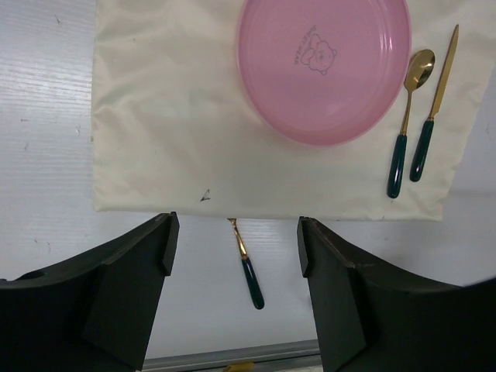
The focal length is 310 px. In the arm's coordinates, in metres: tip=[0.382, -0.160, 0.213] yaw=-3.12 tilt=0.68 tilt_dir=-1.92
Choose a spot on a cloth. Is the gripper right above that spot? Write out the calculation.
Cloth: at (156, 116)
Going straight down, the gripper lands at: (192, 160)
Gap right in the image ≈ -0.035 m
Gap up in the image ≈ 0.047 m
Image right, in the arm's axes = (cos(yaw), sin(yaw)) = (cos(-3.12), sin(-3.12)) = (-1.000, -0.022)
Image up, in the arm's axes = (-sin(yaw), cos(yaw)) = (0.022, -1.000)
Move = gap right × image right + gap up × image up = -0.035 × (-1.000, -0.022) + 0.047 × (0.022, -1.000) = (0.036, -0.046) m
Goal = tip + move = (0.382, -0.160) + (0.036, -0.046) = (0.418, -0.206) m
Length of the move = √(0.036² + (-0.046)²) = 0.058 m
Lined up (within 0.02 m)? 0.058 ≥ 0.02, so no
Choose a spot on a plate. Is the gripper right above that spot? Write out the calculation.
Plate: at (325, 65)
Going straight down, the gripper lands at: (192, 160)
Gap right in the image ≈ 0.148 m
Gap up in the image ≈ 0.103 m
Image right, in the arm's axes = (cos(yaw), sin(yaw)) = (cos(-3.12), sin(-3.12)) = (-1.000, -0.022)
Image up, in the arm's axes = (-sin(yaw), cos(yaw)) = (0.022, -1.000)
Move = gap right × image right + gap up × image up = 0.148 × (-1.000, -0.022) + 0.103 × (0.022, -1.000) = (-0.146, -0.106) m
Goal = tip + move = (0.382, -0.160) + (-0.146, -0.106) = (0.236, -0.266) m
Length of the move = √((-0.146)² + (-0.106)²) = 0.180 m
Lined up (within 0.02 m)? 0.180 ≥ 0.02, so no
